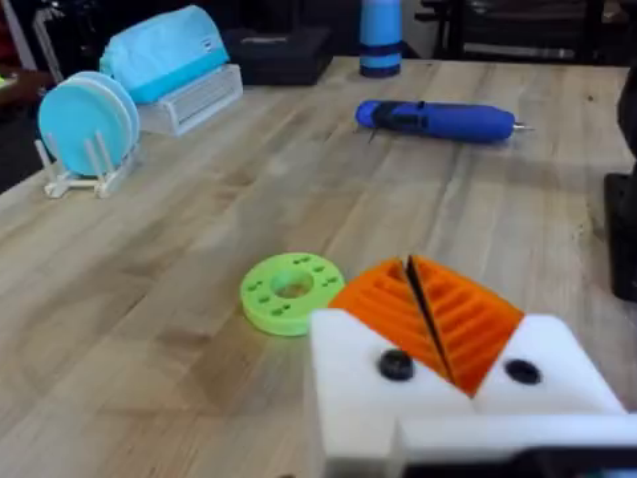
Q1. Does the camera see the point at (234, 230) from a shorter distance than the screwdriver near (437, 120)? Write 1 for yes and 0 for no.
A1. 1

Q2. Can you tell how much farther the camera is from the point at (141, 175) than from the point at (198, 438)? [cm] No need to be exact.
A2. 31 cm

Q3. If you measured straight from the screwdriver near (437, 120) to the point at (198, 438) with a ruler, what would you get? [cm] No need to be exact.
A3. 49 cm

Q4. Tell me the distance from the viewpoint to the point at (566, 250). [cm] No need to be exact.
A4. 46 cm

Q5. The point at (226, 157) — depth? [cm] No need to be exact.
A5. 66 cm

